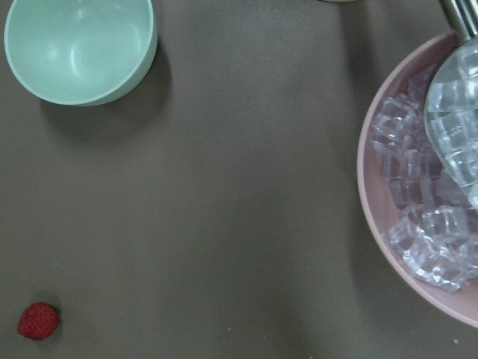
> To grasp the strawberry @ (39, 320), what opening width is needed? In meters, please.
0.031 meters
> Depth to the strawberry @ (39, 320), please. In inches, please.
13.0 inches
